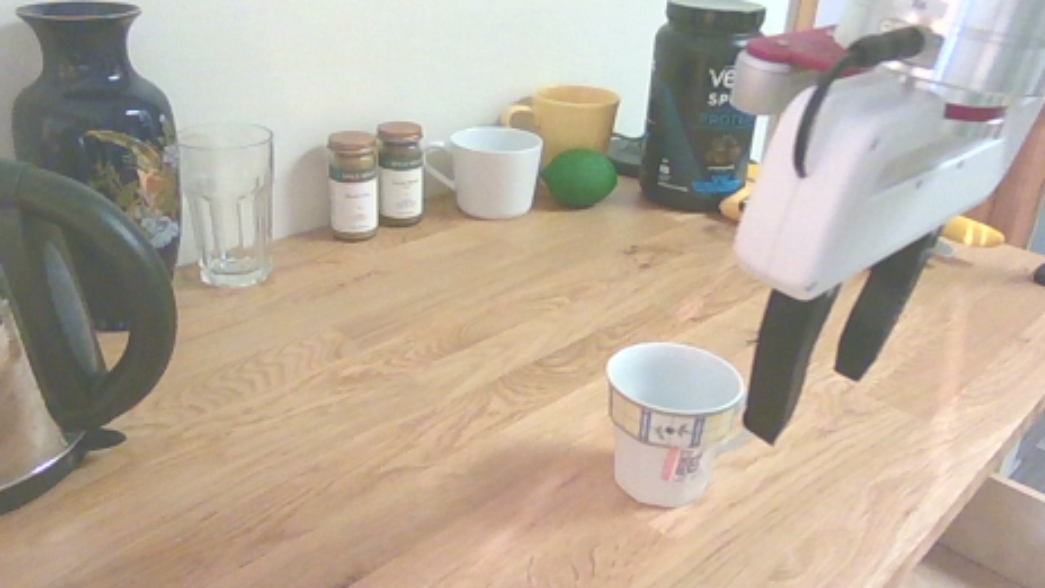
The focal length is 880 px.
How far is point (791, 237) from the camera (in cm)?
32.6
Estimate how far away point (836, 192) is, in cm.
31.3
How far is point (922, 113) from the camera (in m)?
0.32
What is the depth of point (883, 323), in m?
0.46
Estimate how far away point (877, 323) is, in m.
0.46
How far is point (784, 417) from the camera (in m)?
0.41
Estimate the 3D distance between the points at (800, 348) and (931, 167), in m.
0.09
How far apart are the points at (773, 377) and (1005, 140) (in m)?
0.16
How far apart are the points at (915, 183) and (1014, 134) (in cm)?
11.1
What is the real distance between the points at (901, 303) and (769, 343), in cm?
10.3
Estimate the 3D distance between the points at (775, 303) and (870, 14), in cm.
12.3
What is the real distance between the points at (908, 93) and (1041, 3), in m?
0.05
